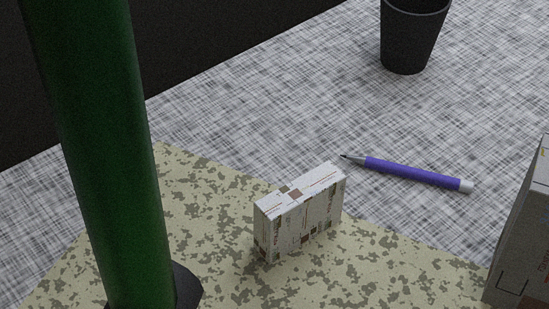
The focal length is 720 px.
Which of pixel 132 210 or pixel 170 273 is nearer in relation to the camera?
pixel 132 210

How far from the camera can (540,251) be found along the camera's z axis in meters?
0.567

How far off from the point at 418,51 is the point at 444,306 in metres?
0.308

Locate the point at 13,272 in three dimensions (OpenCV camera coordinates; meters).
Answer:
(-0.236, 0.107, 0.652)

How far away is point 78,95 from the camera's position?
1.084 ft

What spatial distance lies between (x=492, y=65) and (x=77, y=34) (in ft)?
2.153

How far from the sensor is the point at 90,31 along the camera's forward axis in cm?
30.7

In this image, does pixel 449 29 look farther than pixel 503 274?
Yes

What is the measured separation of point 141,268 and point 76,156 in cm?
10.1

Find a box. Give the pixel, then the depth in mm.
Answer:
[298,211], 634 mm

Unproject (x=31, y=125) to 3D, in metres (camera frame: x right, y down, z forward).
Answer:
(-0.359, -0.043, 1.065)

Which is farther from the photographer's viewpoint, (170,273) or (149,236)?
(170,273)

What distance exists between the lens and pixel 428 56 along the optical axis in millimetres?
835

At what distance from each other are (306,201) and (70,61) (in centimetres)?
34.7

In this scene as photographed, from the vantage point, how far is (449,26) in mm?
911

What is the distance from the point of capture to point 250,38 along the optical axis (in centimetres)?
127.3

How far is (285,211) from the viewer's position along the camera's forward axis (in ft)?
2.038

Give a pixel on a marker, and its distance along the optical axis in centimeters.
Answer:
[413,173], 72.9 centimeters

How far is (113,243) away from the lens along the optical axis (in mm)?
415
